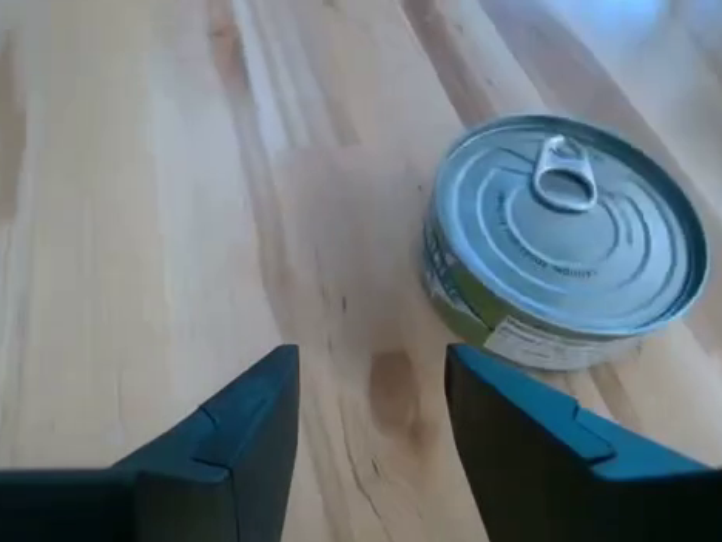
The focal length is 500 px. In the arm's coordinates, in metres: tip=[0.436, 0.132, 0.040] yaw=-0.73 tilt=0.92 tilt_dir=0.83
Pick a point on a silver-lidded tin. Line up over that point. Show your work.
Silver-lidded tin: at (566, 240)
Going straight down, the gripper lands at: (365, 426)
Error right in the image ≈ 0.059 m
Error up in the image ≈ 0.046 m
Image right, in the arm's axes = (cos(yaw), sin(yaw)) = (cos(-0.73), sin(-0.73)) = (0.745, -0.667)
Image up, in the arm's axes = (-sin(yaw), cos(yaw)) = (0.667, 0.745)
Move = error right · image right + error up · image up = 0.059 · (0.745, -0.667) + 0.046 · (0.667, 0.745) = (0.075, -0.005) m
New position = tip + move = (0.436, 0.132) + (0.075, -0.005) = (0.511, 0.127) m
Length of the move = √(0.075² + (-0.005)²) = 0.075 m
Lined up before the move (within 0.02 m)? 0.075 ≥ 0.02, so no
